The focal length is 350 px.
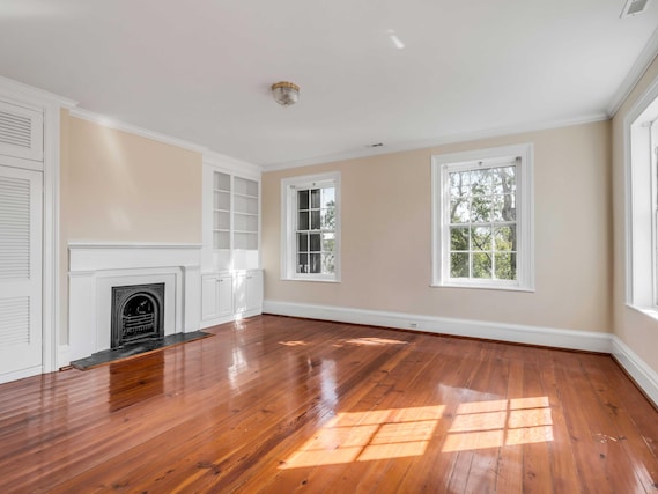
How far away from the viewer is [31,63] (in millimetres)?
2746

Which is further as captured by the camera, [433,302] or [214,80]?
[433,302]

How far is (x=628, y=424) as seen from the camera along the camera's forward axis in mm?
2278

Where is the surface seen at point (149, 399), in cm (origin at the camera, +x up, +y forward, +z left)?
(-117, 269, 137)

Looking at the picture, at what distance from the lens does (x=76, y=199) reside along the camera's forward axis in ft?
12.0

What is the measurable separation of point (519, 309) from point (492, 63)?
2.78m

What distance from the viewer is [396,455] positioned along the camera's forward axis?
6.41 feet

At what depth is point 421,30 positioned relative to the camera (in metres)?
2.33

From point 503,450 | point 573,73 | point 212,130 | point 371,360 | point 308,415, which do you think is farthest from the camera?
point 212,130

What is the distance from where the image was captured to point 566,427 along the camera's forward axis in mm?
2245

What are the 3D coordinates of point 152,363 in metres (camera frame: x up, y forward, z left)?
(-1.17, 3.51, 1.77)

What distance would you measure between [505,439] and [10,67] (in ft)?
14.8

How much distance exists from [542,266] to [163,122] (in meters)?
4.66

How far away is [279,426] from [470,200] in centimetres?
361

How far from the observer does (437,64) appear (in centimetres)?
274

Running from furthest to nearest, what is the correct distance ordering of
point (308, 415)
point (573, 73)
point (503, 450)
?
point (573, 73) > point (308, 415) > point (503, 450)

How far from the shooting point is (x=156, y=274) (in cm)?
443

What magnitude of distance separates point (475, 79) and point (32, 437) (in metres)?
4.12

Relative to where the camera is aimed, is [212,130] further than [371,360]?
Yes

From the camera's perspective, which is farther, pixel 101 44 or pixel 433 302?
pixel 433 302

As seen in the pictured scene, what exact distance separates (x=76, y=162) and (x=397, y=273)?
4002 mm

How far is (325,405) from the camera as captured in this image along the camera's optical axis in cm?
257

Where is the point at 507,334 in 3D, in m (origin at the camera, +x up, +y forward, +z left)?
(-1.06, 4.19, -2.15)
